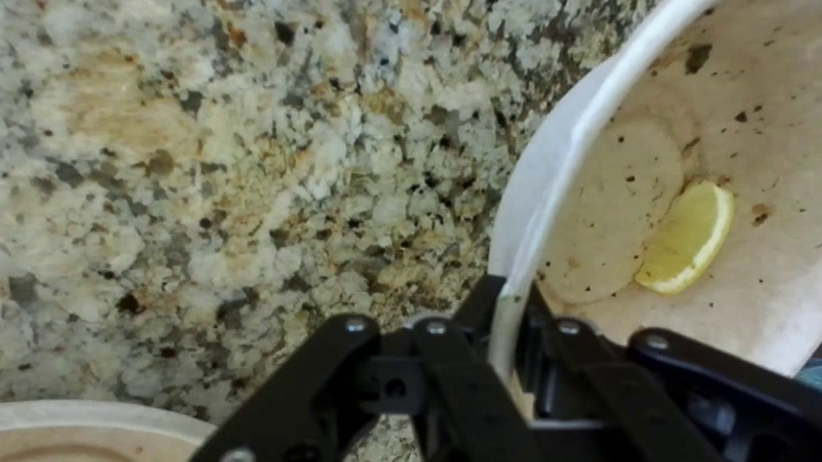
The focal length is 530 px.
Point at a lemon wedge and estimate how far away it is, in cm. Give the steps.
Position in the image: (686, 242)
Opposite edges: (657, 292), (718, 187)
Apparent span = sqrt((718 - 657)^2 + (292 - 187)^2) = 121 px
Real span ≈ 5.4 cm
Depth = focal length * real span / apparent span = 530 * 5.4 / 121 = 23.7 cm
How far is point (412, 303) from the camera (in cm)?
28.8
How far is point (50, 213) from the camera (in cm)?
19.9
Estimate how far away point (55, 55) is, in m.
0.182
